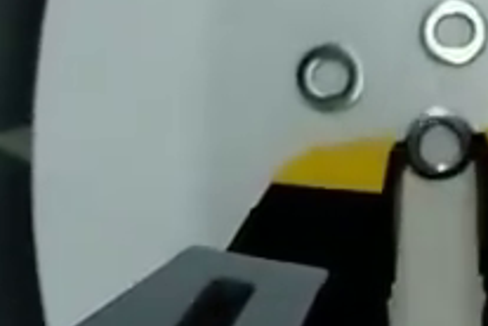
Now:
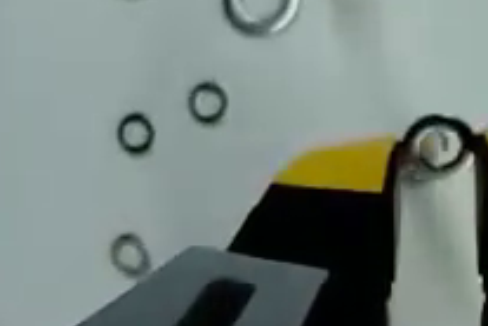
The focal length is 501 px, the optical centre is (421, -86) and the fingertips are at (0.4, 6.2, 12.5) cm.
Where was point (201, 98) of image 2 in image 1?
[441, 20]
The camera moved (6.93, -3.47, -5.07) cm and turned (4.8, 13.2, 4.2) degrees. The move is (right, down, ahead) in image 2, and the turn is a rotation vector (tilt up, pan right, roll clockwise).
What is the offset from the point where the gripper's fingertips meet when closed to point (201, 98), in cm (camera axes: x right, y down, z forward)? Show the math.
Same point in image 1: (441, 20)
Lens distortion: too large to triangulate
Depth by eye ≈ 19.0 cm
Right of the camera ≈ -9.4 cm
Down from the camera ≈ 7.9 cm
From the fingertips = (right, down, depth) − fingertips = (-9.4, 7.9, 19.0) − (0.4, 6.2, 12.5) = (-9.8, 1.7, 6.5) cm
Would closing now pinch that exact spot? no
